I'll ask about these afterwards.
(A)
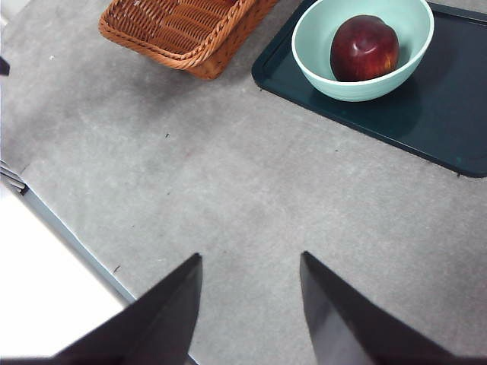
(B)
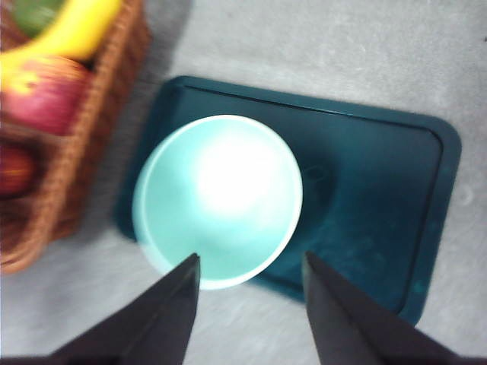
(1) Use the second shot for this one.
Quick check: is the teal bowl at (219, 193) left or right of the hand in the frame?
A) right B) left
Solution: B)
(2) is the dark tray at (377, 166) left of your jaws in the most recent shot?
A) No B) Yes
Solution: A)
